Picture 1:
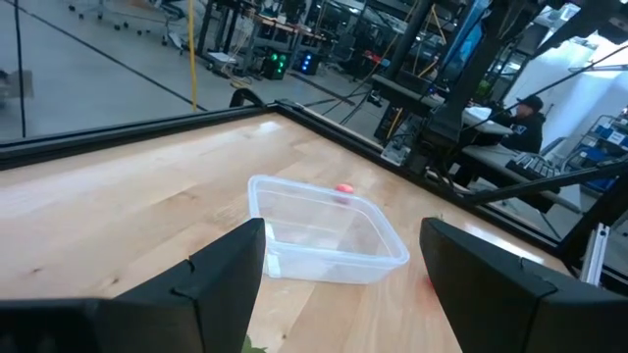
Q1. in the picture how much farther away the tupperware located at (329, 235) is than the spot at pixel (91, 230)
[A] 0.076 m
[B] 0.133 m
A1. [B]

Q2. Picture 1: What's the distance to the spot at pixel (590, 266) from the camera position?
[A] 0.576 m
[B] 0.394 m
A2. [A]

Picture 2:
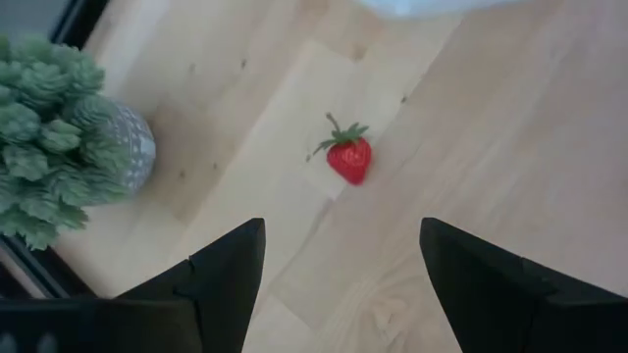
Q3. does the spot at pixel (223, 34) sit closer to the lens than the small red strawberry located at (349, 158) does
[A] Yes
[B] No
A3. [B]

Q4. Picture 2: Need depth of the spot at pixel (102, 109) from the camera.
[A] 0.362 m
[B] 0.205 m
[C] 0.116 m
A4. [B]

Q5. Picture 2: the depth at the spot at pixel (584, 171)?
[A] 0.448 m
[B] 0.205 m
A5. [B]

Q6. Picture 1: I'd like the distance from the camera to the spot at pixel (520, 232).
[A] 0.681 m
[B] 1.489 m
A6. [A]

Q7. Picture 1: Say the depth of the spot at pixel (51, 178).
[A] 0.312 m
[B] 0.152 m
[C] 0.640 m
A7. [A]

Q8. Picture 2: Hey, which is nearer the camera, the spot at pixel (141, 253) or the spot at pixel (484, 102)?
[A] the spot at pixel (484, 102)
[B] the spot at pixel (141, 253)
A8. [A]

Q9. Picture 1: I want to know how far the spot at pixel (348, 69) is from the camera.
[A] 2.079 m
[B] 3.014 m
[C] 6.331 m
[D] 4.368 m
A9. [D]

